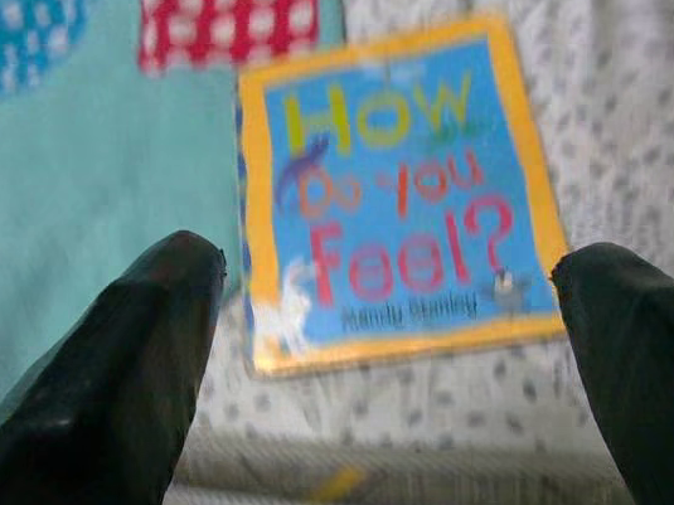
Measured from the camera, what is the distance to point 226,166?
0.318m

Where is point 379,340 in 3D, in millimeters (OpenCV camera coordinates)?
(22, 46, 264)

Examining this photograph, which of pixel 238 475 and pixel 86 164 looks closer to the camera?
pixel 238 475

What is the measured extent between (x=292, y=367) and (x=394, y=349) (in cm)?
5.6

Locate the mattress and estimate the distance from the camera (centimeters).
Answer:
[653, 95], 26.4 centimeters

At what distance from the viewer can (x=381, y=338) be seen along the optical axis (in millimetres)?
264

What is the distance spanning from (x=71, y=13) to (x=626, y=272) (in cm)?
45.0

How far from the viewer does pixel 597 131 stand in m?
0.267

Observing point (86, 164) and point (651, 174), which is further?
point (86, 164)

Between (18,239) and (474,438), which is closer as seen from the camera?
(474,438)

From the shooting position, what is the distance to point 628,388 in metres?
0.077

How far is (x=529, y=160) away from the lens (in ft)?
0.886

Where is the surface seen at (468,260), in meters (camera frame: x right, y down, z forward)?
(0.069, 0.004, 0.264)

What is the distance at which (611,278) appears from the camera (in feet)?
0.267

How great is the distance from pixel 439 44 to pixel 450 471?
9.53 inches

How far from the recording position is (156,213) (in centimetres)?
32.1

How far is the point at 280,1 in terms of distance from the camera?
0.348m

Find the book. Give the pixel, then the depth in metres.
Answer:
(394, 189), 0.284 metres

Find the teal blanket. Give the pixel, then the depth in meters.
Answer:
(62, 184), 0.347 meters

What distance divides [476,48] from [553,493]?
24.5cm
